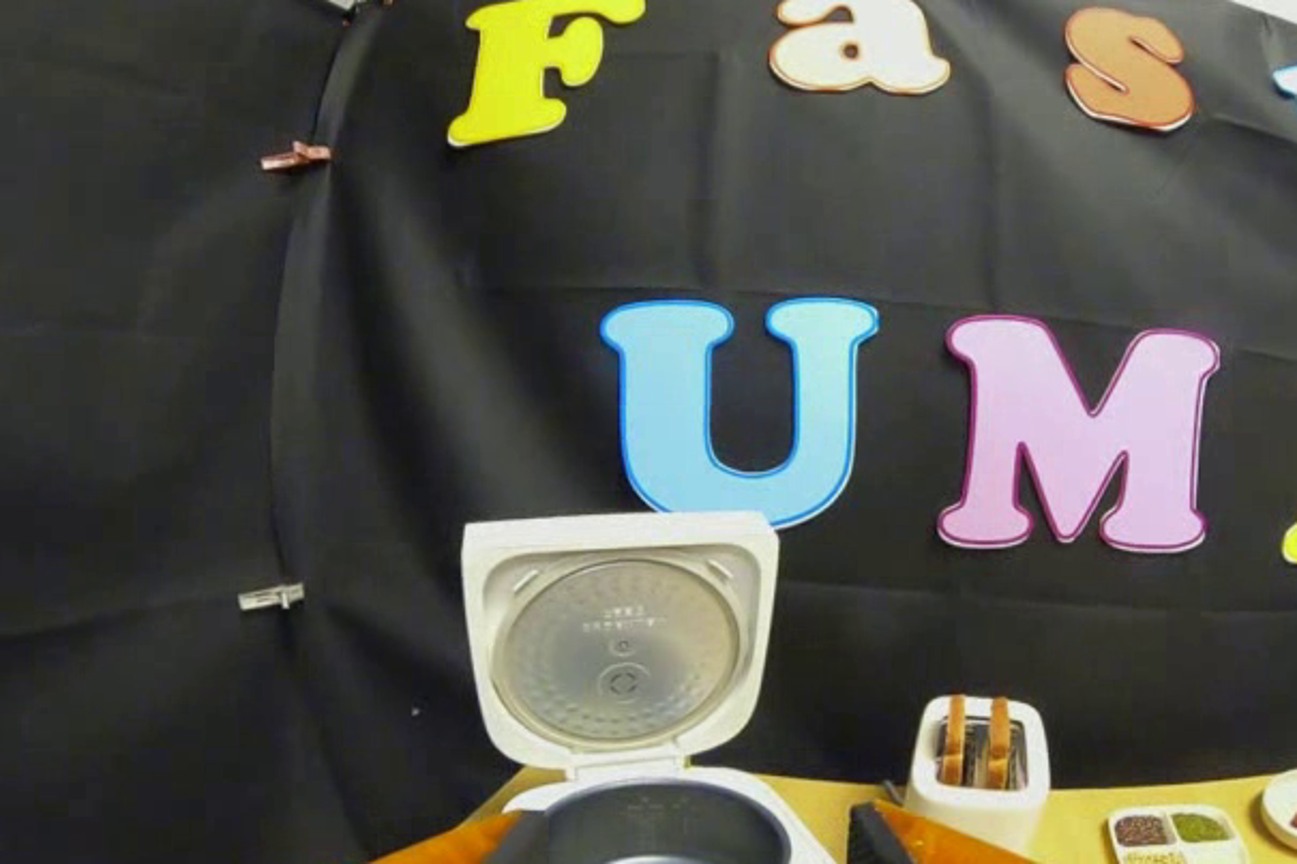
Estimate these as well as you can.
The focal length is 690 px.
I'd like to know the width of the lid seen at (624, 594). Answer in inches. 9.3
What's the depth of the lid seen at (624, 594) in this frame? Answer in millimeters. 509
